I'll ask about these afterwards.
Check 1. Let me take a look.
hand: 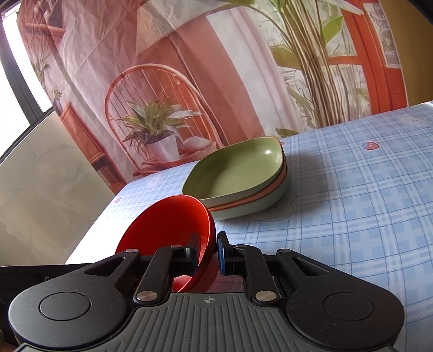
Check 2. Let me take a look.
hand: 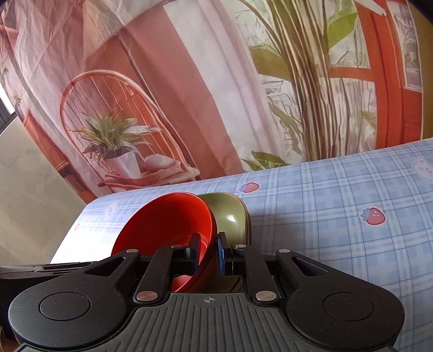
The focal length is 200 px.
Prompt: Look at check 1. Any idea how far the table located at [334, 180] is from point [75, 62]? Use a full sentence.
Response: The direct distance between the table located at [334, 180] and point [75, 62] works out to 33.3 inches.

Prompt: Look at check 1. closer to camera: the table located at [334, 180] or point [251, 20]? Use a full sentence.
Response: Comparing the table located at [334, 180] with point [251, 20], the nearer to the camera is the table located at [334, 180].

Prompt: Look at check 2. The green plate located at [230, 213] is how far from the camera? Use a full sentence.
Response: The z-distance from the camera to the green plate located at [230, 213] is 9.1 inches.

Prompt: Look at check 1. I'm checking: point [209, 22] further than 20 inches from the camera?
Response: No

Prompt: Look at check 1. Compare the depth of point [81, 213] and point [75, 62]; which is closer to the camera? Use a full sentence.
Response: Between point [81, 213] and point [75, 62], the lens is nearest to point [75, 62].

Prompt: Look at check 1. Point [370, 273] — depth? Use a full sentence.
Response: The range from the camera to point [370, 273] is 4.7 inches.

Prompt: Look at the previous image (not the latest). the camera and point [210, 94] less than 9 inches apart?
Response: No

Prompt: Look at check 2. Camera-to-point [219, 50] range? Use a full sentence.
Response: The depth of point [219, 50] is 10.5 inches.

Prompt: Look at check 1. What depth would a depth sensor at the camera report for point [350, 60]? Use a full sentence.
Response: Seen from the camera, point [350, 60] lies at a depth of 10.8 inches.

